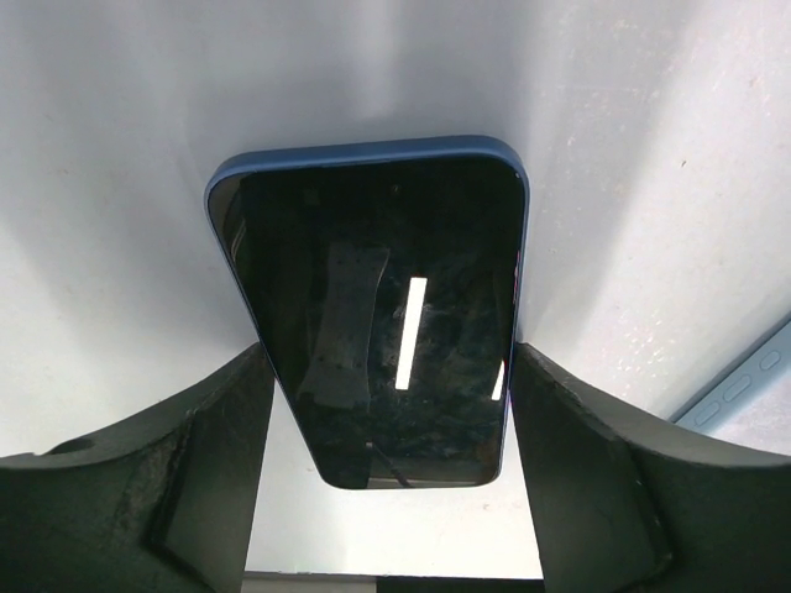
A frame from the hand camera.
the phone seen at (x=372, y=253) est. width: 70 millimeters
